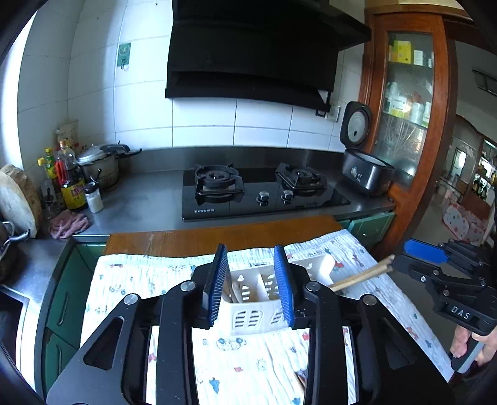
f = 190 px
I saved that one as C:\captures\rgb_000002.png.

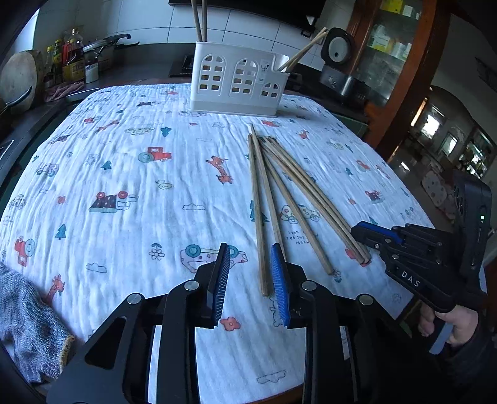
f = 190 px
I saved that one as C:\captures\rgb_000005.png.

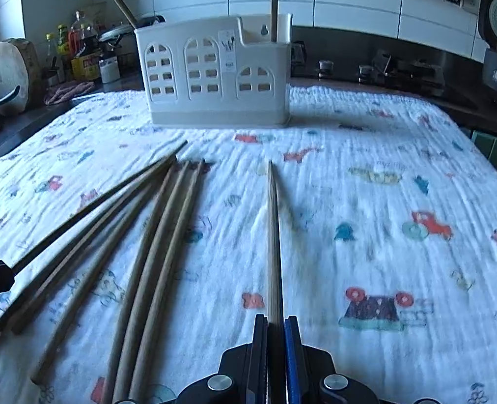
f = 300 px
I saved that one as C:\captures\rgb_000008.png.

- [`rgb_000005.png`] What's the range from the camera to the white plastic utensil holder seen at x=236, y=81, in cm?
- Roughly 30.7 cm from the viewpoint.
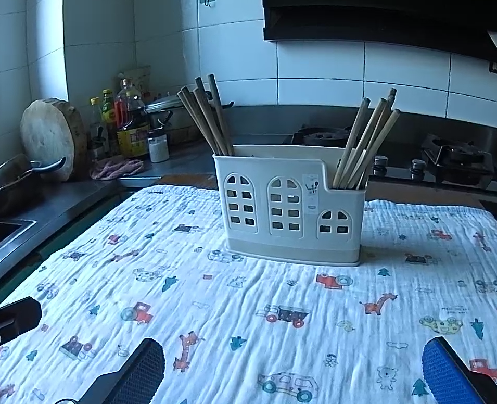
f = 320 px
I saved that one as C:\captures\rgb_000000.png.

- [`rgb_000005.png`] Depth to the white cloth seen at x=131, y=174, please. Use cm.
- It's roughly 18.9 cm from the lens.
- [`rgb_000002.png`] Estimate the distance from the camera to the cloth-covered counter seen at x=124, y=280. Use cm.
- Around 35.3 cm.
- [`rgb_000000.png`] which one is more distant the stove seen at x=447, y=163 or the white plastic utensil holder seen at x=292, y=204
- The stove is farther.
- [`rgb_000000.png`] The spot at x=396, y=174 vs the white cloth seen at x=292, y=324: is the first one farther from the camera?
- yes
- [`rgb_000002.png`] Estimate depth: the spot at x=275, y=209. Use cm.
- 72.4 cm, roughly.
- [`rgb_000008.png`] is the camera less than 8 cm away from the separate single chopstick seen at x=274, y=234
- no
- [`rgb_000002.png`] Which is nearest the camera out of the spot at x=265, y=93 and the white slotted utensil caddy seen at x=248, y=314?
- The white slotted utensil caddy seen at x=248, y=314 is the nearer one.
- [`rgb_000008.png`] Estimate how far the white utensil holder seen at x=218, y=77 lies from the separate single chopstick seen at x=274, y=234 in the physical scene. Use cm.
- It's about 23.7 cm.
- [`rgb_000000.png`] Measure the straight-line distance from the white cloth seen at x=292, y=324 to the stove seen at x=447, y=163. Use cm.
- My estimate is 77.6 cm.
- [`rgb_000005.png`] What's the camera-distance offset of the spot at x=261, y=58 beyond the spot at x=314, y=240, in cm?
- Close to 9.7 cm.
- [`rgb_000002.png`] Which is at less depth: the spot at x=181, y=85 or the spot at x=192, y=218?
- The spot at x=192, y=218.
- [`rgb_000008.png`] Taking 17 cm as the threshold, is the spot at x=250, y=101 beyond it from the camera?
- yes
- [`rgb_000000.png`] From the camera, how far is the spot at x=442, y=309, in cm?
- It's roughly 29.7 cm from the lens.
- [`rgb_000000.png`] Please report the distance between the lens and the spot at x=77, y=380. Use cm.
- Roughly 25.6 cm from the viewpoint.
